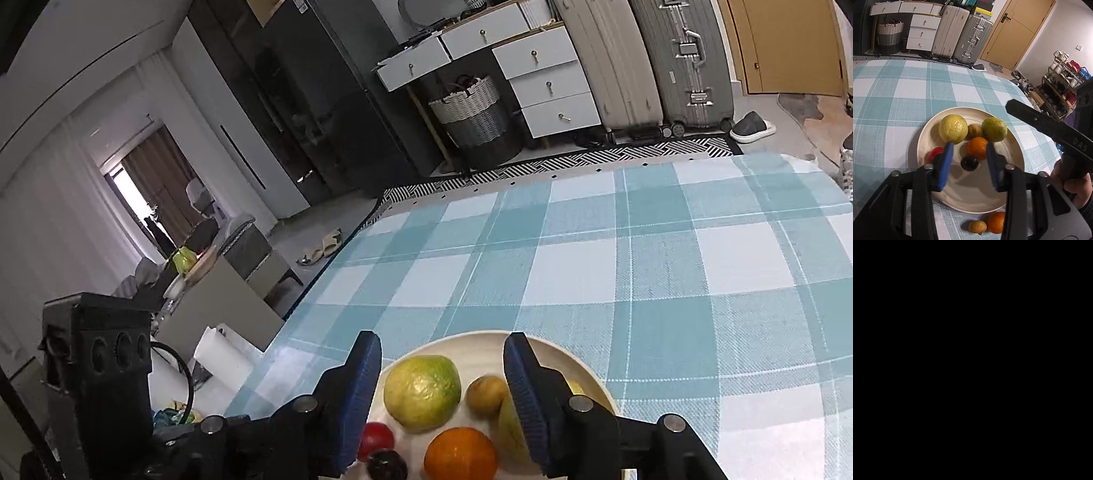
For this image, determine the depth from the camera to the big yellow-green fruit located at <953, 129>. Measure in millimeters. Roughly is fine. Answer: 206 millimeters
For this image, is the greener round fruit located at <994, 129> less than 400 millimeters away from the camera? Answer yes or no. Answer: Yes
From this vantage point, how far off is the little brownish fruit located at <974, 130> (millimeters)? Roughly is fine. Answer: 264 millimeters
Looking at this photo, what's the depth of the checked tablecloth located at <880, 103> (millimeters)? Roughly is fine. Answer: 219 millimeters
